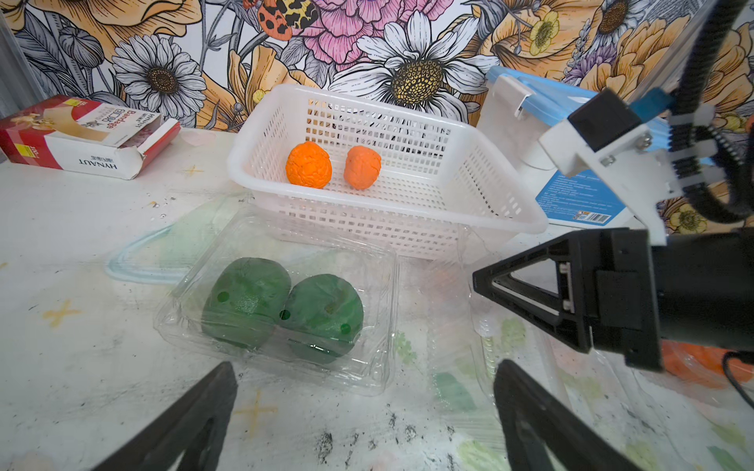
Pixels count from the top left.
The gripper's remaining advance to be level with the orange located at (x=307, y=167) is 11.8 in.
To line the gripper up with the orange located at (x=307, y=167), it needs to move 3.3 in to the left.
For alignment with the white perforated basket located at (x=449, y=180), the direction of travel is right.
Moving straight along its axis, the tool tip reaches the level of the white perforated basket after 16.1 in.
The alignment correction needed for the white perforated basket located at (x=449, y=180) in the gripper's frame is 5.8 in to the right and 2.3 in down.
